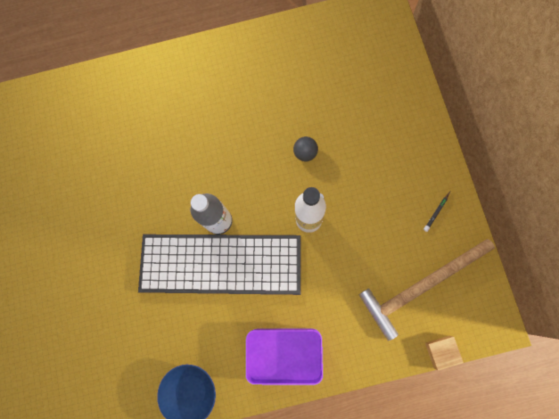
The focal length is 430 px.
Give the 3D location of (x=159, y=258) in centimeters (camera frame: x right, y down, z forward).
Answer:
(-26.7, 11.0, 94.3)

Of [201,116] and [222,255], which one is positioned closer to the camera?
[222,255]

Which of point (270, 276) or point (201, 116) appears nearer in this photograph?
point (270, 276)

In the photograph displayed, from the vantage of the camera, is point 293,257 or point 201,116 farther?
point 201,116

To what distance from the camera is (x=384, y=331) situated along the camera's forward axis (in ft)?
2.90

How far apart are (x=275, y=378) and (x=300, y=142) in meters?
0.51

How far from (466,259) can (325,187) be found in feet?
1.11

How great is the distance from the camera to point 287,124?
3.316 ft

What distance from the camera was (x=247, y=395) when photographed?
35.15 inches

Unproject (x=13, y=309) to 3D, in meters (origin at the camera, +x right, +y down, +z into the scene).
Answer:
(-0.597, 0.225, 0.953)

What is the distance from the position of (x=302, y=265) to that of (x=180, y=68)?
57.1 cm

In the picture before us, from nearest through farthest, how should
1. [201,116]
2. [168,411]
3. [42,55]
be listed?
1. [168,411]
2. [201,116]
3. [42,55]

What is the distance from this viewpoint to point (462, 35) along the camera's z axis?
3.295ft

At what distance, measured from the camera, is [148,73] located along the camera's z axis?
105.6 cm

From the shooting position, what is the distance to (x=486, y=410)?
1443 millimetres

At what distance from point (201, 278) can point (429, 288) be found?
1.606ft

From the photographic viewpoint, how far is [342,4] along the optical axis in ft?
3.51

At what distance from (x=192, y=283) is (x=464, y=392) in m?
1.08

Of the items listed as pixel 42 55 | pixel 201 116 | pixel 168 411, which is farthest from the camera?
pixel 42 55

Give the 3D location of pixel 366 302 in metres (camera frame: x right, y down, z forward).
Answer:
(0.184, 0.196, 0.896)

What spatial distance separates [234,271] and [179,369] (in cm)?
23.1

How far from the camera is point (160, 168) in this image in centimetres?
100.4

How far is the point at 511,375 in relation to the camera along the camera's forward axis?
1.46 meters
